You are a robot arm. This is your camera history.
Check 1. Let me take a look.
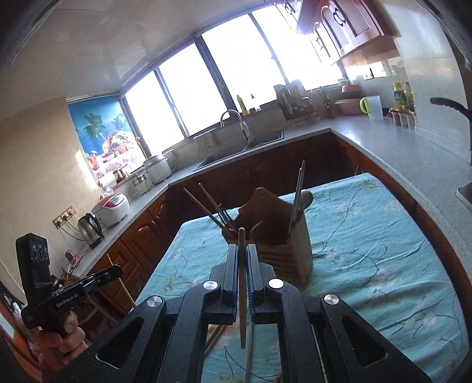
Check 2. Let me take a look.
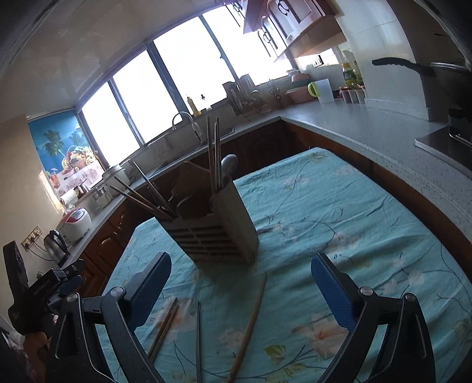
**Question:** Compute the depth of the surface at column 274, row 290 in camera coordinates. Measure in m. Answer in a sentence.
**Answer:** Relative to the camera, the surface at column 274, row 290 sits at a depth of 0.24 metres.

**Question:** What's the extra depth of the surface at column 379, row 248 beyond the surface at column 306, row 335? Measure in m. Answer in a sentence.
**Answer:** Relative to the camera, the surface at column 379, row 248 is deeper than the surface at column 306, row 335 by 0.04 metres.

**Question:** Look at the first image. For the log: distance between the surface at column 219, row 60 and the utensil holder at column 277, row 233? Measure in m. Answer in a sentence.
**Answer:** The Euclidean distance from the surface at column 219, row 60 to the utensil holder at column 277, row 233 measures 2.04 metres.

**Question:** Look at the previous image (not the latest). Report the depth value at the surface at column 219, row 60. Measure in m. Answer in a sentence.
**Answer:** The camera sees the surface at column 219, row 60 at a depth of 1.53 metres.

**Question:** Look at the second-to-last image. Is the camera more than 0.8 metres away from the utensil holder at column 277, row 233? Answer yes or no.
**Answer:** no

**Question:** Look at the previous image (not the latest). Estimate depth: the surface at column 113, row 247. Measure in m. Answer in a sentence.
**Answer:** The surface at column 113, row 247 lies at roughly 0.94 metres from the camera.

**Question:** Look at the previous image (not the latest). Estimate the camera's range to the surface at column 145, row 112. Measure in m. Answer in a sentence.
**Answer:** The depth of the surface at column 145, row 112 is 1.98 metres.

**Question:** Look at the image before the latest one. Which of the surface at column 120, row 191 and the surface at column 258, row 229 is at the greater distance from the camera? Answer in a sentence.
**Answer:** Measured from the camera, the farther of the surface at column 120, row 191 and the surface at column 258, row 229 is the surface at column 120, row 191.

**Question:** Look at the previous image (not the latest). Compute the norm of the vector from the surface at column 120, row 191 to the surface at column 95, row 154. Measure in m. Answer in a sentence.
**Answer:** The 3D distance between the surface at column 120, row 191 and the surface at column 95, row 154 comes to 0.54 metres.

